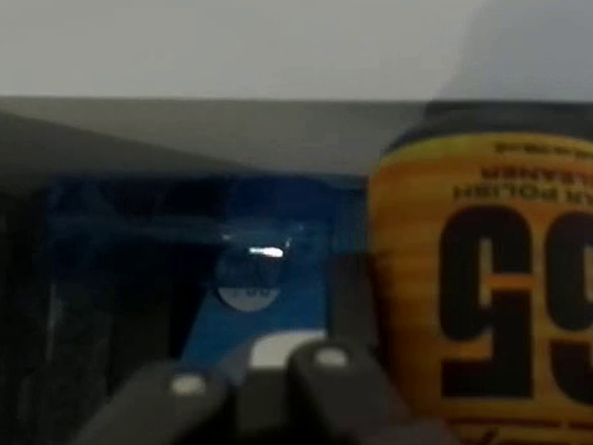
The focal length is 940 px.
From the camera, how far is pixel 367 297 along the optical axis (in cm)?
14.5

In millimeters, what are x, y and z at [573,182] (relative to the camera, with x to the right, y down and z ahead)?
(44, -6, 147)

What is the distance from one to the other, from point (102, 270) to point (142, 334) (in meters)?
0.02

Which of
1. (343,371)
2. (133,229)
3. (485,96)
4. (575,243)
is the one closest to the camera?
(343,371)

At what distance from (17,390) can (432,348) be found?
0.613 ft

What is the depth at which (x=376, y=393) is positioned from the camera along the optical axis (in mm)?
117

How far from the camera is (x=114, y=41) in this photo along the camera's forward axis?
18.1 cm

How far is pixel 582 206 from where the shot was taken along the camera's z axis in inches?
5.77

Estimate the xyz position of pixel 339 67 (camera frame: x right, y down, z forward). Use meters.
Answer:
(0.008, -0.029, 0.175)

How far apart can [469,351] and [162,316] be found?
0.501 ft

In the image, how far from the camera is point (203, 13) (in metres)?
0.18

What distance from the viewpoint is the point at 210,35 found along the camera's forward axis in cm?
17.9

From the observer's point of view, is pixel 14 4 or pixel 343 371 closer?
pixel 343 371

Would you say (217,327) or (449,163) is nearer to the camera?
(449,163)

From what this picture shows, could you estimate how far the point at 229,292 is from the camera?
0.27 meters

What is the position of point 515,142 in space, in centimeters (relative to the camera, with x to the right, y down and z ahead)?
(3.5, -1.3, 14.8)

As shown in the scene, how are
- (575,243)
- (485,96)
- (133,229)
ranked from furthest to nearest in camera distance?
1. (133,229)
2. (485,96)
3. (575,243)

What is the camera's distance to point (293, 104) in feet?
0.59

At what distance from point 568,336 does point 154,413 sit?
0.06 metres

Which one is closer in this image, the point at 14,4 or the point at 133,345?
the point at 14,4

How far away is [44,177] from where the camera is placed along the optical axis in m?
0.27

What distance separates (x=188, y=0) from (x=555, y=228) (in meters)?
0.08
